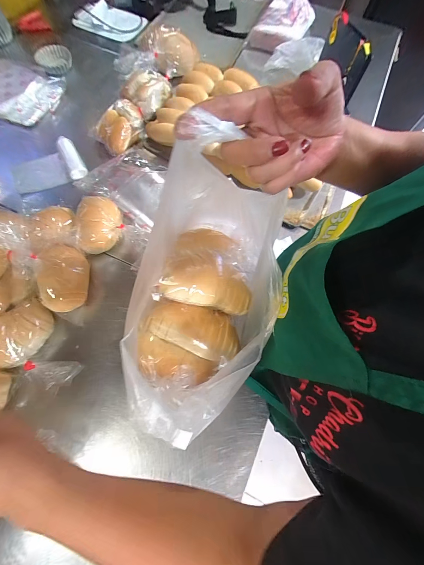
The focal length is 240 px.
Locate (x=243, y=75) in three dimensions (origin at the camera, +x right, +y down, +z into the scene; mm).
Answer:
(77, -510, 589)

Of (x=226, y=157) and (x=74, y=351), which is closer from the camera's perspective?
(x=226, y=157)

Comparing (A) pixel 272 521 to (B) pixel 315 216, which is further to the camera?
(B) pixel 315 216

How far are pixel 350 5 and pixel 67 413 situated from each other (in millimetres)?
2170

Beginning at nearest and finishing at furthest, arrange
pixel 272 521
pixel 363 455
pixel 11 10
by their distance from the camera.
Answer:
pixel 363 455 < pixel 272 521 < pixel 11 10

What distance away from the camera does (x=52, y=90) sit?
650 mm

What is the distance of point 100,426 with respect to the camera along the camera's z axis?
0.41 m

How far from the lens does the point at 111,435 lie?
0.40 meters

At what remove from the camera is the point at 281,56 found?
69.8 cm

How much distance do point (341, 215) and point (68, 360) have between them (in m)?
0.50

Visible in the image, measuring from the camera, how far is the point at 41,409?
411mm

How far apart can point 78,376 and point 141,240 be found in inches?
11.19

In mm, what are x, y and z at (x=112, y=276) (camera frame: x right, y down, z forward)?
(-211, -12, 509)

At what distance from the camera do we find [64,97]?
690 mm

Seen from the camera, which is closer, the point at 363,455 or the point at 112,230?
the point at 363,455

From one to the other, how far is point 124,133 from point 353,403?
669 mm

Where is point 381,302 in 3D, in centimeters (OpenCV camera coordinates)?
(12.3, 1.4, 17.3)

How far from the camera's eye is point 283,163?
191 millimetres

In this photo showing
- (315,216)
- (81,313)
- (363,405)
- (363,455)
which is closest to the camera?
(363,455)

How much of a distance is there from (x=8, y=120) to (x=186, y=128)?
767 mm

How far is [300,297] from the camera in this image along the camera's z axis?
0.689 feet

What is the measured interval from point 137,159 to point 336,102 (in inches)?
19.22

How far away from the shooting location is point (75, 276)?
44.8 cm
